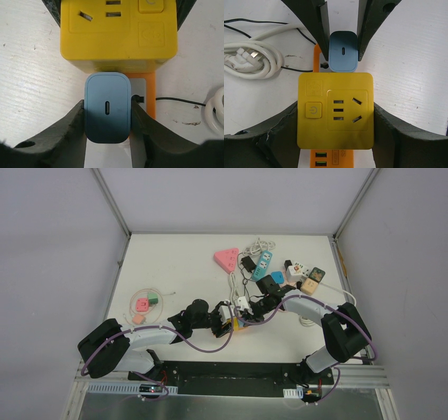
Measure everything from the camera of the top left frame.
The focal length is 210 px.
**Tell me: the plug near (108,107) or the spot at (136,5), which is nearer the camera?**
the spot at (136,5)

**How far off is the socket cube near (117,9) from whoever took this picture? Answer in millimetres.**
104 mm

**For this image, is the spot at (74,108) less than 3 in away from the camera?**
no

